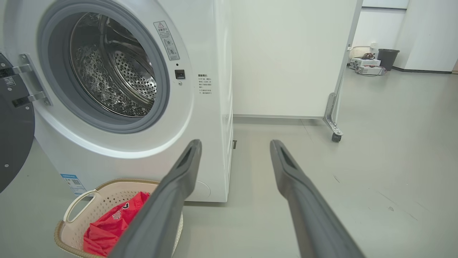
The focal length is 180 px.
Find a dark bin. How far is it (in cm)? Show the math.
Position in the image: (388, 58)
Edges: (377, 57), (394, 60)
Size in the image = sqrt((394 - 377)**2 + (60 - 57)**2) = 17 px
Actual size ~ 24.3 cm
Depth = focal length * actual size / size in the image = 180 * 24.3 / 17 = 257.3 cm
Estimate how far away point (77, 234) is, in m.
0.452
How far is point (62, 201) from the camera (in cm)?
65.7
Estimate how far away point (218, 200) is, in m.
0.602
